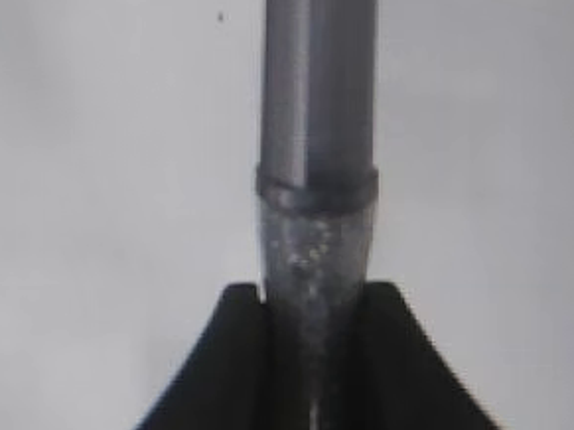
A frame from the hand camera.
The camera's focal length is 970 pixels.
Q: How far away from the viewer does the grey-capped glittery glue tube @ (320, 68) sit?
A: 3.8 inches from the camera.
Q: From where this photo was taken, how far away is the point at (44, 225)?
A: 7.9 inches.
Q: How much distance separates the camera from the point at (434, 241)?
A: It's 7.1 inches away.
Q: Does the point at (429, 166) sit beyond the 9.4 inches mark from the camera? Answer yes or no.
A: No.
Q: I'd like the distance from the camera to the point at (567, 340).
A: The point at (567, 340) sits about 7.2 inches away.
Q: does the camera sit more than 3.5 inches from the point at (391, 302)
Answer yes or no.
A: Yes.
Q: What is the distance between the camera and the point at (306, 292)?
A: 4.1 inches or so.
